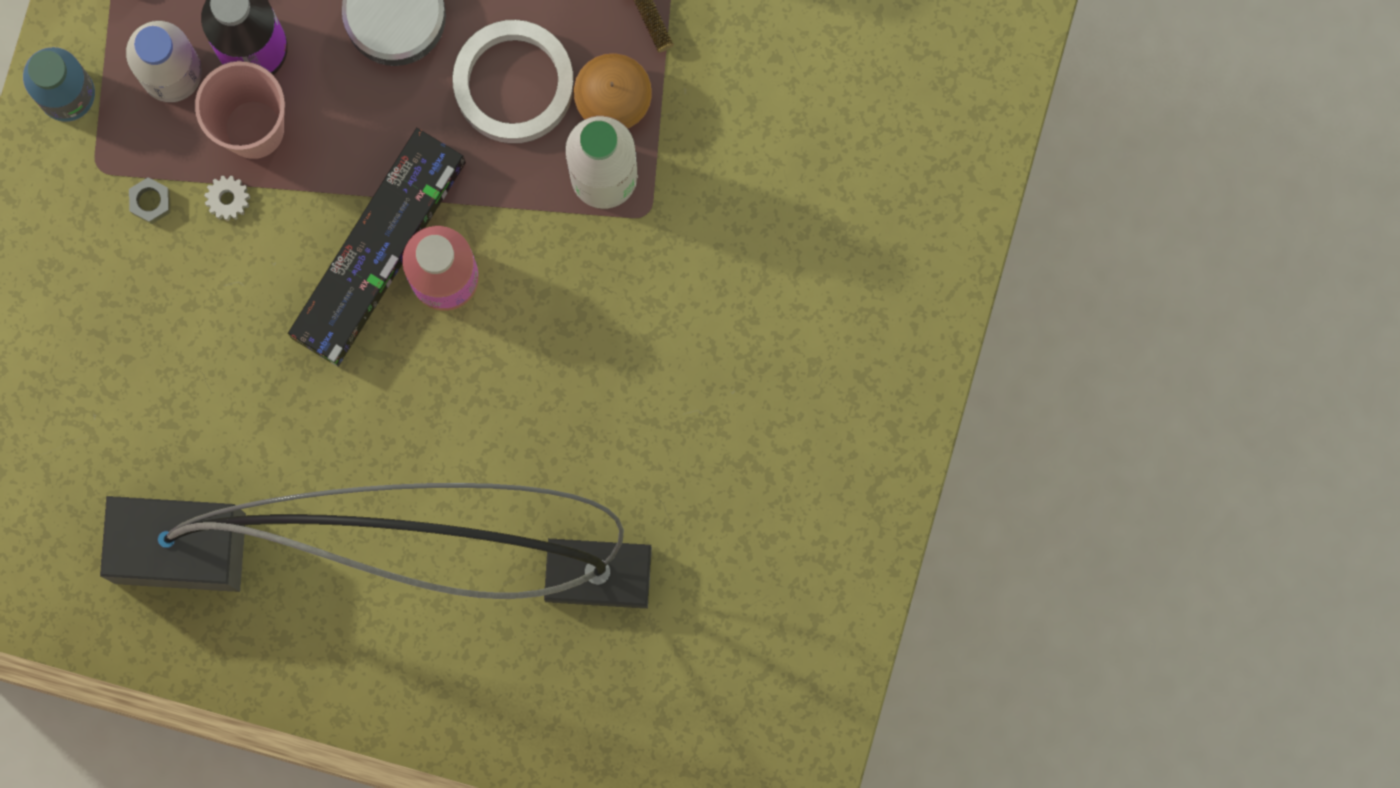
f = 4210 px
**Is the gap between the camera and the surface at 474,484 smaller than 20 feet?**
Yes.

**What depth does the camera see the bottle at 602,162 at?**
It's 11.1 feet away.

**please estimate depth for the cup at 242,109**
The camera is 11.6 feet from the cup at 242,109.

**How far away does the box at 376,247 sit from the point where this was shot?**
11.4 feet from the camera.

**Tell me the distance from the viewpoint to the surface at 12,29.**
The camera is 14.1 feet from the surface at 12,29.

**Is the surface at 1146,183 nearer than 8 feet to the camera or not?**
No.

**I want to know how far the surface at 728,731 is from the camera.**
It's roughly 11.4 feet from the lens.

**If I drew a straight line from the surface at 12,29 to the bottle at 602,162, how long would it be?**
3.7 feet

